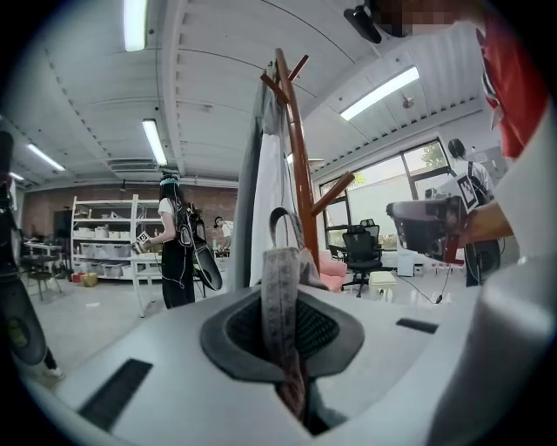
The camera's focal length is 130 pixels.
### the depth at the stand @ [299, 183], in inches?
It's 9.3in away.

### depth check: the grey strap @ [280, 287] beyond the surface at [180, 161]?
no

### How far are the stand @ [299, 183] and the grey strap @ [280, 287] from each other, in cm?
19.8cm

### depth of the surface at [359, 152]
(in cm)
I'd estimate 286.5cm.

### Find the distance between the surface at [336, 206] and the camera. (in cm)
Approximately 409.8cm.

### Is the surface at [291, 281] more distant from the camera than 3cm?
yes

